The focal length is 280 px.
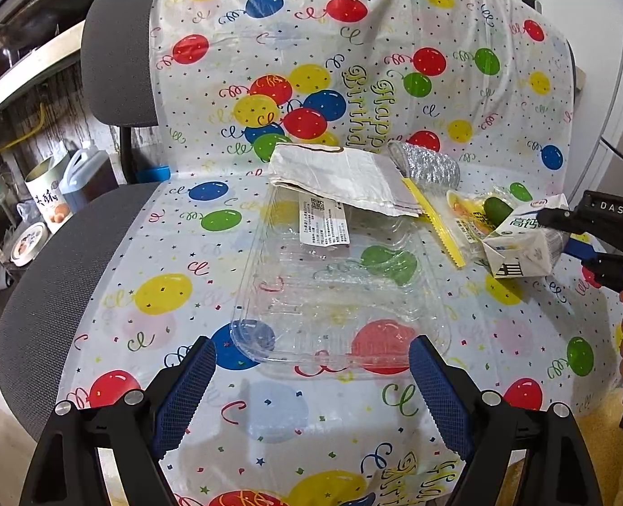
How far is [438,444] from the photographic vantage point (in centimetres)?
13.4

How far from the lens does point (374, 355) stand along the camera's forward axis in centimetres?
16.3

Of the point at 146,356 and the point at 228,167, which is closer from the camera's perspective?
the point at 146,356

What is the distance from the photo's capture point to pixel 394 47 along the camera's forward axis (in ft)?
0.862

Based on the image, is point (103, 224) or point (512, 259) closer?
point (512, 259)

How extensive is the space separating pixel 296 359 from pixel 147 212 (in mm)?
249

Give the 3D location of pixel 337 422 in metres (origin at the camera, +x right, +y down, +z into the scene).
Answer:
(0.015, 0.096, 0.137)

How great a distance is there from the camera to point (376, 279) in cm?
20.9

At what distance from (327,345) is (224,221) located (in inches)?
6.65

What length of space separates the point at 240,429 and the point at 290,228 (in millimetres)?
175

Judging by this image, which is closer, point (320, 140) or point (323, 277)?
point (323, 277)

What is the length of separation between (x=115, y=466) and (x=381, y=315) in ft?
0.703

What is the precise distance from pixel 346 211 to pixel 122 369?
24.0 centimetres

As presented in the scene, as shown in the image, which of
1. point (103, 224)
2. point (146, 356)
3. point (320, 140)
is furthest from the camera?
point (320, 140)

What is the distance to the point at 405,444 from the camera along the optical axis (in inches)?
5.19

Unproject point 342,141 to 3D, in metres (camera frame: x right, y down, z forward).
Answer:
(0.041, -0.146, 0.345)

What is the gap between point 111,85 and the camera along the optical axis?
257 millimetres

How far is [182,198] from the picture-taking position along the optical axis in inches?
12.13

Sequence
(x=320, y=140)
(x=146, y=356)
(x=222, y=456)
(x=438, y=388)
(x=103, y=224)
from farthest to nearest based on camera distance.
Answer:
(x=320, y=140) > (x=103, y=224) > (x=146, y=356) > (x=222, y=456) > (x=438, y=388)

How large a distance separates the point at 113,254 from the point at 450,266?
324mm

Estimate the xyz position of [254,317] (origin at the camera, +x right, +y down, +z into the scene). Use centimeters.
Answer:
(-4.0, 4.5, 18.9)

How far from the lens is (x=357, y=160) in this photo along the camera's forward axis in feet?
0.928

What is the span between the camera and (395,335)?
17.3 centimetres
